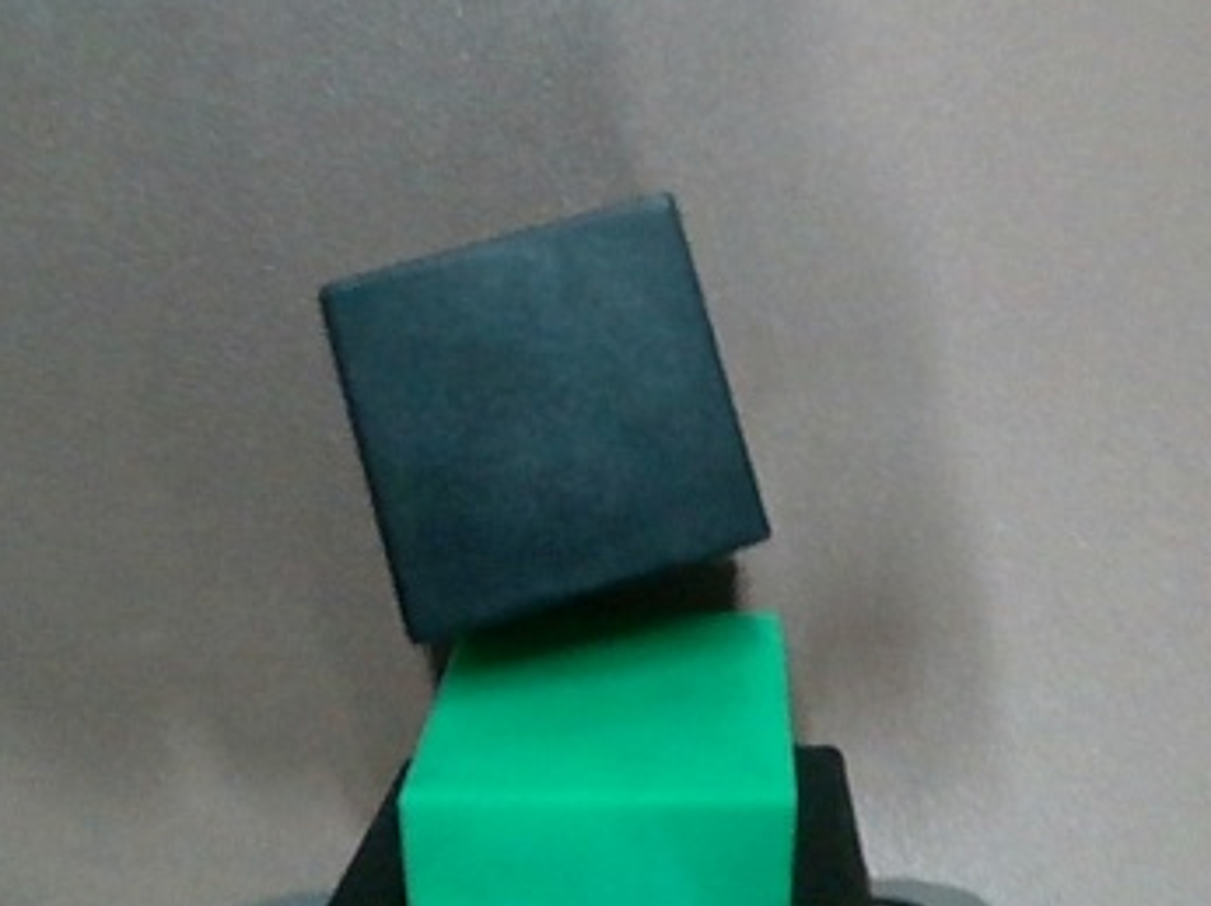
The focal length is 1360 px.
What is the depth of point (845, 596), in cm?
16.3
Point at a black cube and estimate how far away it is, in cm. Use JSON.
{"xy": [544, 411], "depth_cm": 13.0}
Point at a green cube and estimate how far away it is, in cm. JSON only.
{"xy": [600, 904], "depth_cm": 12.2}
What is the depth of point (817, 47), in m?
0.163
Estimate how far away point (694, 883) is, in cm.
12.2
